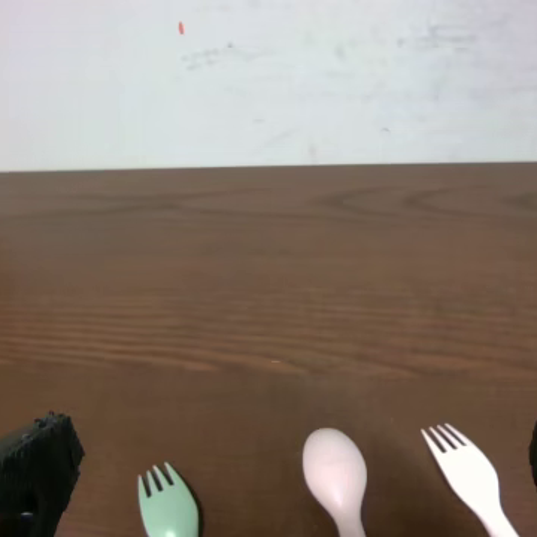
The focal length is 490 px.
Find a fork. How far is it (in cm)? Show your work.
Location: (469, 472)
Edges: (454, 491), (495, 468)
Size in the image = √((495 − 454)² + (491 − 468)²) = 47 px
Real size ≈ 2.5 cm
Depth = focal length × real size ÷ size in the image = 490 × 2.5 ÷ 47 = 26.1 cm
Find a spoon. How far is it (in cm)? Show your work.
Location: (333, 463)
Edges: (306, 482), (366, 482)
Size in the image = 366 − 306 = 60 px
Real size ≈ 3.1 cm
Depth = focal length × real size ÷ size in the image = 490 × 3.1 ÷ 60 = 25.3 cm
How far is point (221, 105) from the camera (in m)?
0.575
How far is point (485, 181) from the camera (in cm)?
54.8
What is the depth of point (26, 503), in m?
0.082
